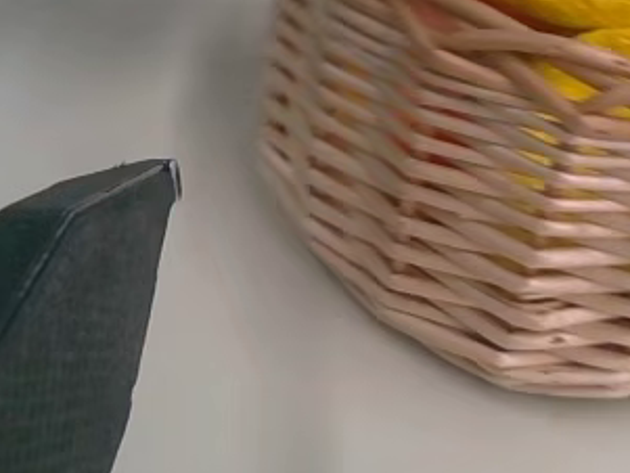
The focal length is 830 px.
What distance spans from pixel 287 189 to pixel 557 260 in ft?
0.280

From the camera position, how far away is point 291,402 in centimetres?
22.8

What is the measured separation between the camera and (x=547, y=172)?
0.178 m

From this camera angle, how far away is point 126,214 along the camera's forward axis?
3.43 inches

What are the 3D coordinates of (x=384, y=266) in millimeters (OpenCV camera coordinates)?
(19, 8, 221)

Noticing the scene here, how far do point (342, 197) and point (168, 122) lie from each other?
10.6 cm

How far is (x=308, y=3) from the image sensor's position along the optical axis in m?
0.212

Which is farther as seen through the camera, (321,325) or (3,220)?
(321,325)

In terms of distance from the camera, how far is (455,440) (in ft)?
0.729

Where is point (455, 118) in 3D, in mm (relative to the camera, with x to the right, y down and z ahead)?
(32, -27, 182)

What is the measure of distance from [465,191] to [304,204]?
0.056 metres

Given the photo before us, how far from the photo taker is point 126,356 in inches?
3.53

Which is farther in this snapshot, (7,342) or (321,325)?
(321,325)

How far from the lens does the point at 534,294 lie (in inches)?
7.87

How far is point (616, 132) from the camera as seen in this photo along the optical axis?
0.166 m

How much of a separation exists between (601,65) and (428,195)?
0.054 meters

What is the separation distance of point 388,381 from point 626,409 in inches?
2.69

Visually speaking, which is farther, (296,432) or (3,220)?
(296,432)

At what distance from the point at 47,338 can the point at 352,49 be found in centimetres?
14.0

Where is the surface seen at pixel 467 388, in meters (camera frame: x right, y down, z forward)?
(0.043, 0.042, 0.235)

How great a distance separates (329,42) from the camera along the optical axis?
0.201 metres
